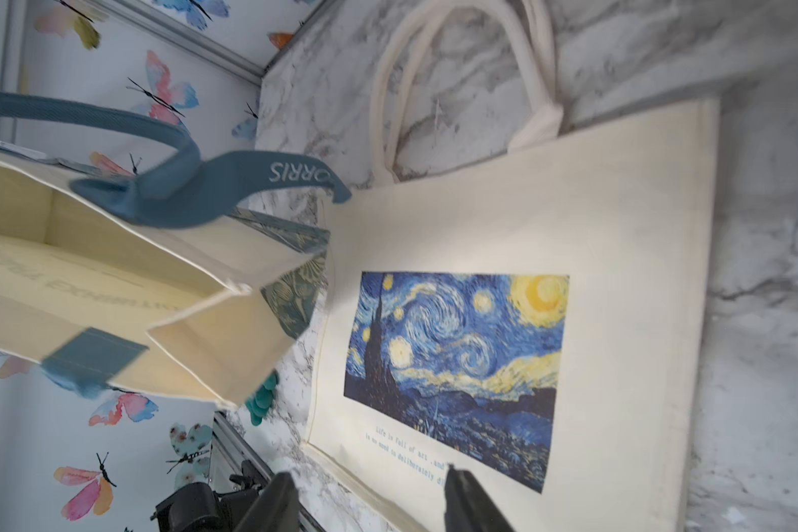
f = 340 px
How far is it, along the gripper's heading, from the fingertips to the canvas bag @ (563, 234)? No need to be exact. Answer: Around 0.17 meters forward.
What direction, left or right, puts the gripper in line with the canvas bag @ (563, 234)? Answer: Pretty sure it's right.
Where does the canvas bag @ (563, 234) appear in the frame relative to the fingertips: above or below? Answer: In the frame, the canvas bag @ (563, 234) is above the fingertips.
